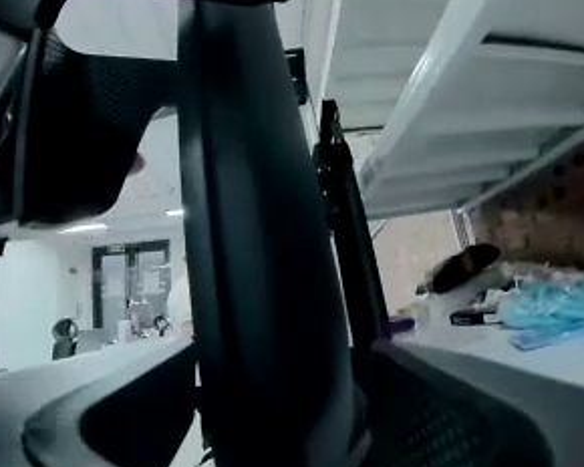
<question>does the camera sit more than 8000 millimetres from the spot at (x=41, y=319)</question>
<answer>No</answer>
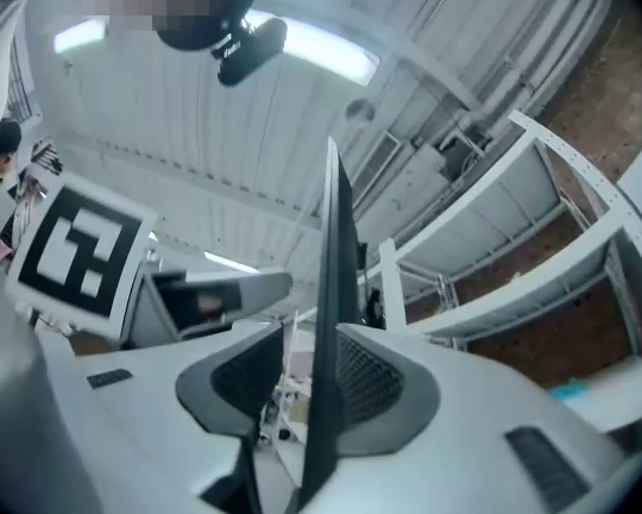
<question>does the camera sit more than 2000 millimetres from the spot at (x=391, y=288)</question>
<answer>No</answer>
